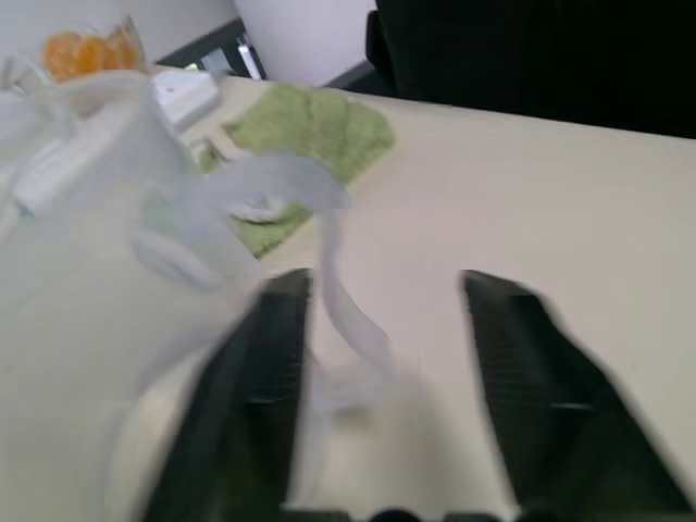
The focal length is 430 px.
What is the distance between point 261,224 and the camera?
228 millimetres

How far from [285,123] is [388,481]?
0.797ft

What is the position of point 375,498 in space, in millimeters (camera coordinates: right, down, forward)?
(9, 68, 122)

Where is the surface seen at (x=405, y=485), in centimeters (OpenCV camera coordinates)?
(1.7, 6.4, 12.1)

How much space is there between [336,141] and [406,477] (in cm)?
19.9

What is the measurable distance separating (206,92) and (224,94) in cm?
2.0

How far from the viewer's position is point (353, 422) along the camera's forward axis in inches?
5.49

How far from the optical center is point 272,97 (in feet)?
1.09

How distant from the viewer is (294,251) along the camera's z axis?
217 mm

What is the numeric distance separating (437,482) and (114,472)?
0.12m

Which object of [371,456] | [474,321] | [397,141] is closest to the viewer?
[474,321]

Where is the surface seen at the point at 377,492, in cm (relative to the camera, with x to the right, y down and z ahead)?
(1.0, 6.7, 12.3)

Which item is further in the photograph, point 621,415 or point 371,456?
point 371,456

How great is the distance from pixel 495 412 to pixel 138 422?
146 millimetres

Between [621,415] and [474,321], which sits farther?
[474,321]

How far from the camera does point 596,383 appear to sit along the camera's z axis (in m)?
0.07

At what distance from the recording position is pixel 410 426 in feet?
0.43

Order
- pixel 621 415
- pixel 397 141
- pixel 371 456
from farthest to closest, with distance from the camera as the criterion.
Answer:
pixel 397 141
pixel 371 456
pixel 621 415

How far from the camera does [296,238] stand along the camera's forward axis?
225 mm

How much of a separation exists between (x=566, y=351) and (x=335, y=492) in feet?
0.29

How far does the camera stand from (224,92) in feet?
1.38

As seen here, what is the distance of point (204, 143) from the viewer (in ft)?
1.04
